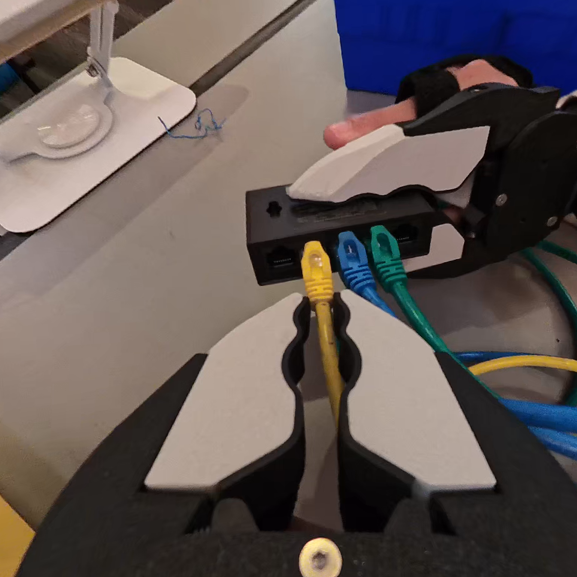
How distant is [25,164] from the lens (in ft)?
1.285

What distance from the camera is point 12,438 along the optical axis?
0.246 metres

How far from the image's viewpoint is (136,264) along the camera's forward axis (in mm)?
304

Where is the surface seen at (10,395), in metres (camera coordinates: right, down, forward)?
(-0.193, 0.079, 0.263)

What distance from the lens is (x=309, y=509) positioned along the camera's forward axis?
0.612 feet

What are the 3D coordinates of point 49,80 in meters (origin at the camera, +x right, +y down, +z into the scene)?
(-1.067, -0.931, 1.845)

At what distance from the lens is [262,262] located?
0.160 meters

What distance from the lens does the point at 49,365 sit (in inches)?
10.63

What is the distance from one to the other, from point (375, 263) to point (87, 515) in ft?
0.404

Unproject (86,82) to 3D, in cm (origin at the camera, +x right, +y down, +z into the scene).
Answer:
(-21.8, -22.5, 44.3)

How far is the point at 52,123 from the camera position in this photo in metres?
0.408

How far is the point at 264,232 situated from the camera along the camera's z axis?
15.8cm

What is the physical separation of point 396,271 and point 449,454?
0.086 metres

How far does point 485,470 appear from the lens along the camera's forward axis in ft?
0.189
